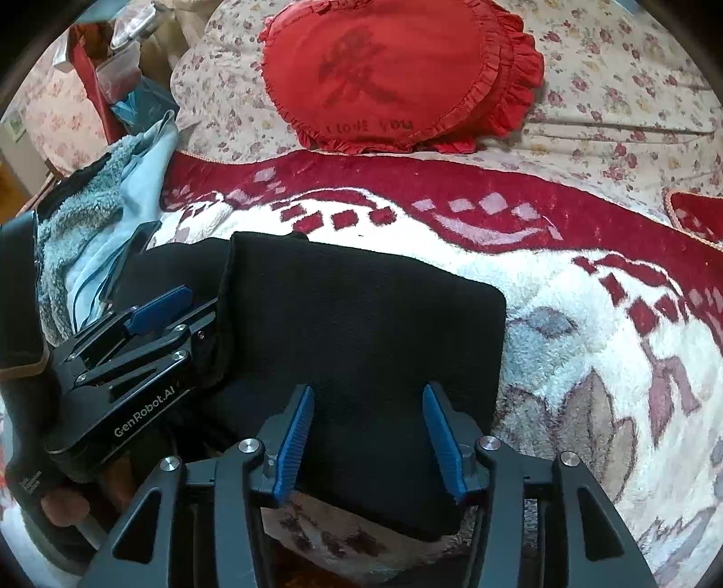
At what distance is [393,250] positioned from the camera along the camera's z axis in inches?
7.48

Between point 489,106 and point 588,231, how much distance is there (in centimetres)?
22.5

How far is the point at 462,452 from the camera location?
73 mm

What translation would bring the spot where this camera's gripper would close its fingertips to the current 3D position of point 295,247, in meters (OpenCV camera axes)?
(-0.036, -0.074, 0.007)

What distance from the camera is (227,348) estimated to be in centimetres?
13.9

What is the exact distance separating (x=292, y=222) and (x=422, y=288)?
16.0 centimetres

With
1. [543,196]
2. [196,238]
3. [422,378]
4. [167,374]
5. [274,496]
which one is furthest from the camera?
[196,238]

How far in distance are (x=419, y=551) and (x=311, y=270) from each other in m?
0.158

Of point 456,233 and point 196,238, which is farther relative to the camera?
point 196,238

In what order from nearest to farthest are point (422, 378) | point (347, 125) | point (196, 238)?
point (422, 378)
point (196, 238)
point (347, 125)

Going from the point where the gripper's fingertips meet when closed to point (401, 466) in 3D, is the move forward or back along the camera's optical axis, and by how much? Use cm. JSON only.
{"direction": "back", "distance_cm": 2.5}

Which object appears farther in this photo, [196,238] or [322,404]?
[196,238]

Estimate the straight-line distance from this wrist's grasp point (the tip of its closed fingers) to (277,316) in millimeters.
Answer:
59

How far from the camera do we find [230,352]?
0.140m

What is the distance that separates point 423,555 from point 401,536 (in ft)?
0.056

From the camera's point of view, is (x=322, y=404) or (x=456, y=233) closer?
(x=322, y=404)

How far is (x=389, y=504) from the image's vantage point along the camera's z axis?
0.321ft

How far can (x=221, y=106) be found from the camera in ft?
1.528

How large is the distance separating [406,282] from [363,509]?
103mm

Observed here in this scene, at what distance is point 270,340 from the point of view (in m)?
0.136

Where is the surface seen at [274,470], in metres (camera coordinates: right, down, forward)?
(-0.025, 0.042, 0.068)

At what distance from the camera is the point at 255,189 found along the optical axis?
0.288 meters

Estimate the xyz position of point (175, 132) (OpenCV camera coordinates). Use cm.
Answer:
(-43.4, -43.7, 42.2)

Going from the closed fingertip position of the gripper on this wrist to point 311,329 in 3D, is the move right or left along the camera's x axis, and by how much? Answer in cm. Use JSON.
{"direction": "left", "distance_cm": 2.6}

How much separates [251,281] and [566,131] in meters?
0.450

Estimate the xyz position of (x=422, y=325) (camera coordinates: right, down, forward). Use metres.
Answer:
(0.026, 0.002, 0.121)

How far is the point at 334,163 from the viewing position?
289 millimetres
